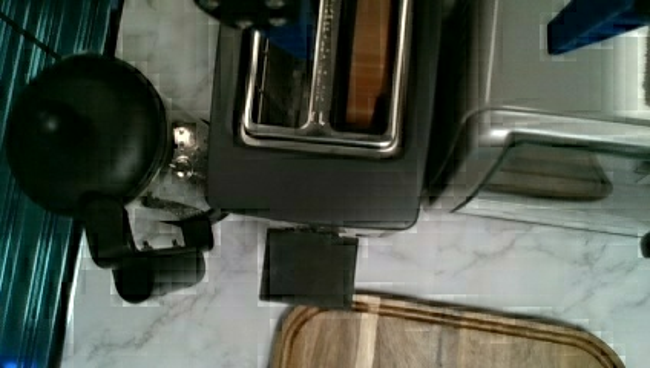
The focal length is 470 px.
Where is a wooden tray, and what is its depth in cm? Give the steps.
Location: (396, 333)
Opposite edges: (278, 331), (583, 331)
Apparent span = 583 − 278 = 305 px
Real span ≈ 27.1 cm
Distance from the camera = focal length × real span / apparent span = 470 × 27.1 / 305 = 41.8 cm
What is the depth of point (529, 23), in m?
0.26
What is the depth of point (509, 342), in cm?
42.2
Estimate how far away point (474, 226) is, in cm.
45.0
